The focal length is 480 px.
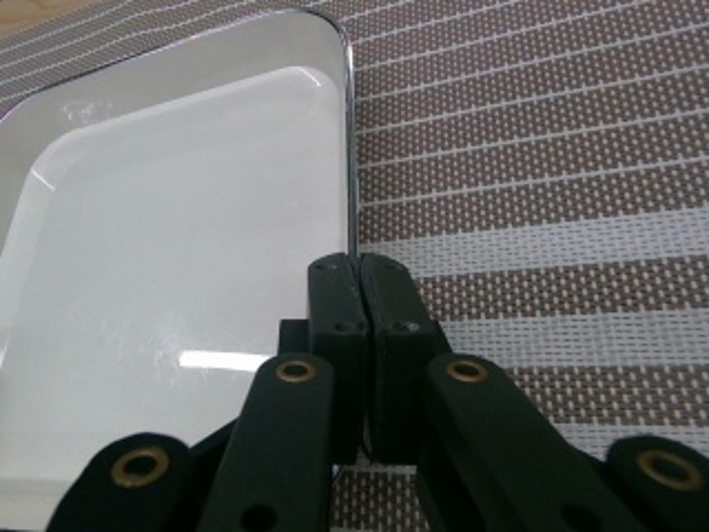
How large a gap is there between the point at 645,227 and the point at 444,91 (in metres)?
0.065

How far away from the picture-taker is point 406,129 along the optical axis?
0.468ft

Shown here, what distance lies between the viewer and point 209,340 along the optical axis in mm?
122

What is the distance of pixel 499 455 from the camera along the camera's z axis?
0.178ft

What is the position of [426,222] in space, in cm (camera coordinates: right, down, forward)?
(1.9, -1.1, 12.9)

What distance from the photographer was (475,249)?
0.401 ft

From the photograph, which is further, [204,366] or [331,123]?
[331,123]

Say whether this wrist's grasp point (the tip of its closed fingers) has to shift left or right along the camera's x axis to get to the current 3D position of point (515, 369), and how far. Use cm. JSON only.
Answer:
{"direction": "right", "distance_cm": 3.6}

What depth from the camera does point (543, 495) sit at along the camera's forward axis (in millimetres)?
50

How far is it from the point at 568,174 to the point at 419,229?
0.038m

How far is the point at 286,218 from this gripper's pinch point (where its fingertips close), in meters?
0.033

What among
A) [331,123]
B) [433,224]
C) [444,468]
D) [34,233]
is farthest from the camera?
[34,233]

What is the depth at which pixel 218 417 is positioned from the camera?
0.352 ft

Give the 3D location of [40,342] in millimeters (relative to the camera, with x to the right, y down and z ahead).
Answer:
(-105, 26, 153)

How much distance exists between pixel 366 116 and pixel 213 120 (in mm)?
58

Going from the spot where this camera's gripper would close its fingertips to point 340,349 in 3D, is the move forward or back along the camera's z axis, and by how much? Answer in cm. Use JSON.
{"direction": "back", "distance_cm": 4.0}

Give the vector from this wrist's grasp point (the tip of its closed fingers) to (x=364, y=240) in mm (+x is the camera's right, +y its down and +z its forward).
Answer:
(3, -13, 17)

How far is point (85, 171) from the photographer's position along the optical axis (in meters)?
0.181

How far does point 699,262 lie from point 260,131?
12.5 cm

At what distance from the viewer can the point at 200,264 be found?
5.49 inches

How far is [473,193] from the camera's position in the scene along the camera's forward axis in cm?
12.8

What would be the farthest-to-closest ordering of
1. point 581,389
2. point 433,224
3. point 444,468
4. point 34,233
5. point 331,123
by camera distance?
1. point 34,233
2. point 331,123
3. point 433,224
4. point 581,389
5. point 444,468

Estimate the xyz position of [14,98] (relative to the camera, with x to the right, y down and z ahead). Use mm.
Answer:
(-169, -83, 224)

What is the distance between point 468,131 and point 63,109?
16.0 cm

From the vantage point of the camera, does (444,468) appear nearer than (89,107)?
Yes

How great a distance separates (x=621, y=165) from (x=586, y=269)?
0.028 metres

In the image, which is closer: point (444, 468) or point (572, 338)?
point (444, 468)
